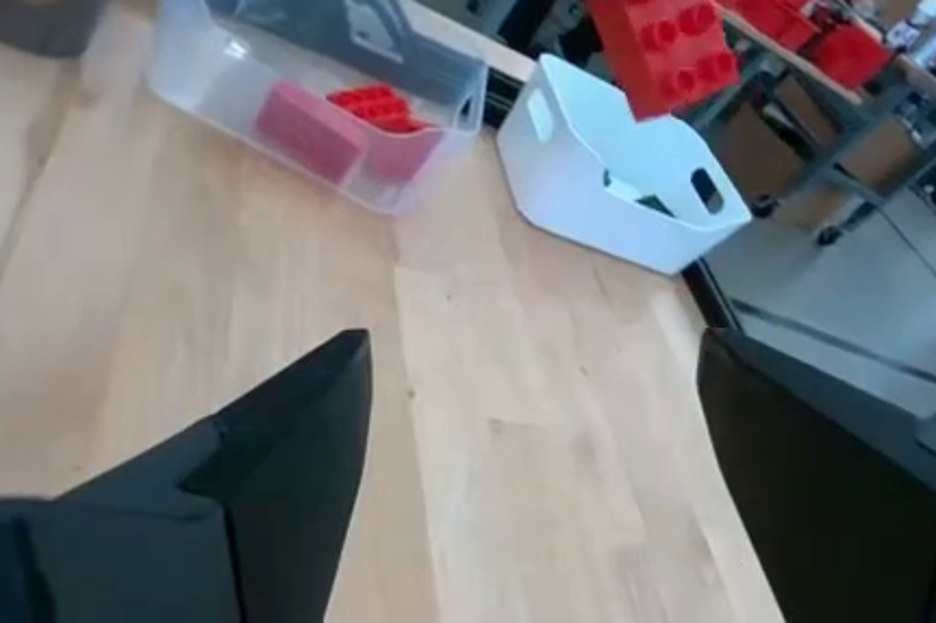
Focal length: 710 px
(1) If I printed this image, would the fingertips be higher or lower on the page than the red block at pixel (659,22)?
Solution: Lower.
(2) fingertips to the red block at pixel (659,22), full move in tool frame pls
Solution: 4.5 centimetres to the right, 4.2 centimetres up, 11.9 centimetres forward.
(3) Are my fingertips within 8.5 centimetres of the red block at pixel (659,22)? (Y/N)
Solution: N.
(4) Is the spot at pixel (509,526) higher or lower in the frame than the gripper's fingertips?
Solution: Lower.
